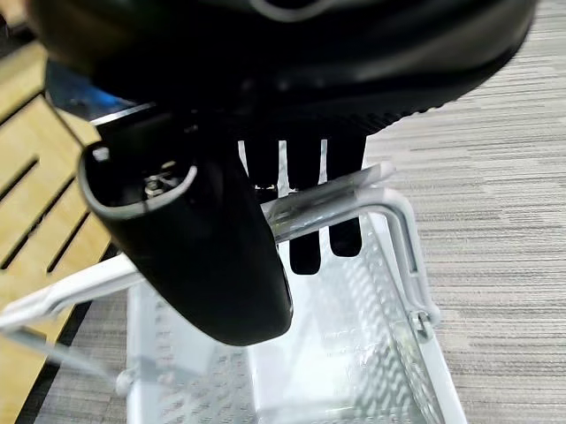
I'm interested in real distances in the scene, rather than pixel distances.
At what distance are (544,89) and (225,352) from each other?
155.1 cm

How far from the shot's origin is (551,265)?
2.046 feet

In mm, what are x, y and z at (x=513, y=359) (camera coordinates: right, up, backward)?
(457, -274, -521)

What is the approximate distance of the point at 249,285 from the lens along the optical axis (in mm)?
70

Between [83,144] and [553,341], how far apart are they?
3.846 ft

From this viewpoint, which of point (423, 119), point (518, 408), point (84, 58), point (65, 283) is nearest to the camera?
point (84, 58)

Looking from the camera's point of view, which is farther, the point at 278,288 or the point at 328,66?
the point at 278,288

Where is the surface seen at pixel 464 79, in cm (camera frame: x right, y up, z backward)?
(4.3, 3.3, -6.3)

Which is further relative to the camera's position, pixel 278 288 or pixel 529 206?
pixel 529 206

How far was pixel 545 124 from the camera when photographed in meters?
0.946

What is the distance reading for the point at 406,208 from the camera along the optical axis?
113mm

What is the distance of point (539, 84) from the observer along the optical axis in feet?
3.661

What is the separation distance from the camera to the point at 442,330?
57.7cm

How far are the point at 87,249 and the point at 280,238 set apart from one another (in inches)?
30.69

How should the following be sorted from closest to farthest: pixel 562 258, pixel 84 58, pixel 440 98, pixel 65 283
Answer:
pixel 84 58 → pixel 440 98 → pixel 65 283 → pixel 562 258

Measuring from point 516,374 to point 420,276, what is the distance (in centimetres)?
58.1

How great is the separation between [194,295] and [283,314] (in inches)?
1.32

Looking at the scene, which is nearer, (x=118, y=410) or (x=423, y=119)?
(x=118, y=410)

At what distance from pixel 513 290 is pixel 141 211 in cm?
79.9

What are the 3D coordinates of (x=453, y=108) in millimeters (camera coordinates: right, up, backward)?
(711, 468, -1107)

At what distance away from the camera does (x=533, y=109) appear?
1009 millimetres

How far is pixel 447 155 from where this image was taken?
3.037 ft

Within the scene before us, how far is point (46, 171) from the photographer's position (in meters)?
0.599
